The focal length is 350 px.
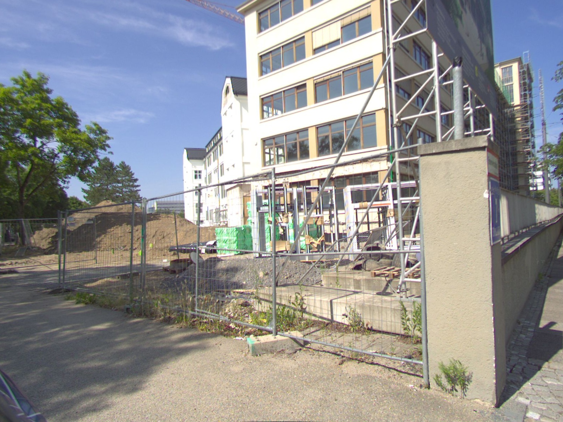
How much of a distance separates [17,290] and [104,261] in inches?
258

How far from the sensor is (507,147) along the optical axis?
6422cm

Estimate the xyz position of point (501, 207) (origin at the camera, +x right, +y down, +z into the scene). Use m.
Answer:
(1.60, -0.03, 2.54)

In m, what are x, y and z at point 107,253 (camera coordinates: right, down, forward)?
(-10.13, 2.40, 20.52)

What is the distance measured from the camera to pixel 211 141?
252 feet

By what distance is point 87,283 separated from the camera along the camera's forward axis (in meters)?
10.5

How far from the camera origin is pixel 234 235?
1720 cm

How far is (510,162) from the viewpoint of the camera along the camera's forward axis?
63.6 meters

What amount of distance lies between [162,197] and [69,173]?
2027cm

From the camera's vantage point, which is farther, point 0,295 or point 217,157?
point 217,157

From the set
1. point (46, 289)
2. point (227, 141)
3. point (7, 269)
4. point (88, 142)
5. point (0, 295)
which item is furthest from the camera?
point (227, 141)

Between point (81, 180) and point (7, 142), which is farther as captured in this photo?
point (7, 142)

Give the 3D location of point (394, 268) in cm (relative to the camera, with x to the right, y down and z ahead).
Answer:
(215, 106, 663)

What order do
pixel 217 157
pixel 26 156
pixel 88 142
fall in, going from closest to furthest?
pixel 26 156, pixel 88 142, pixel 217 157

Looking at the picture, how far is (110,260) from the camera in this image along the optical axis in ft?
55.0

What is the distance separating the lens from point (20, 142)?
70.2 feet

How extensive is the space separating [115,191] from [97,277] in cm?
7509

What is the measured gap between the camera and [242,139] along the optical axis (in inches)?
1739

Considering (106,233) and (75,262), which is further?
(106,233)

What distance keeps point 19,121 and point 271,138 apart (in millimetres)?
17908

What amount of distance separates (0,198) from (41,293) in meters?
54.6

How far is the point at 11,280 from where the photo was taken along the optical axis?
1193 centimetres

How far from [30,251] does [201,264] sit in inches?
709
